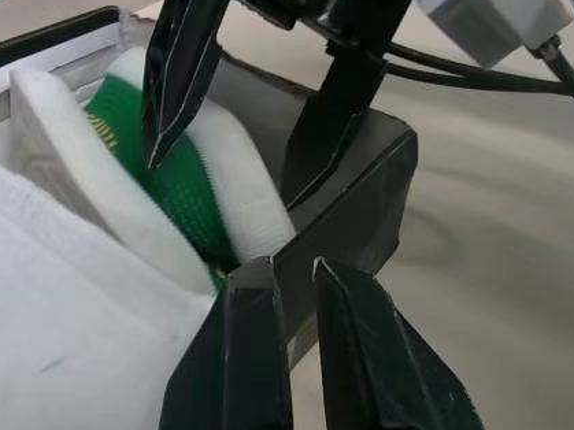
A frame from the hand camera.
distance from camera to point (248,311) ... 0.074 m
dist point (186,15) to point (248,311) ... 0.130 m
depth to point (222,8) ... 0.179 m
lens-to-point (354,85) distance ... 0.212 m
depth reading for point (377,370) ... 0.065 m
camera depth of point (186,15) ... 0.175 m
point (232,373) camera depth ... 0.063 m
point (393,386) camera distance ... 0.063 m
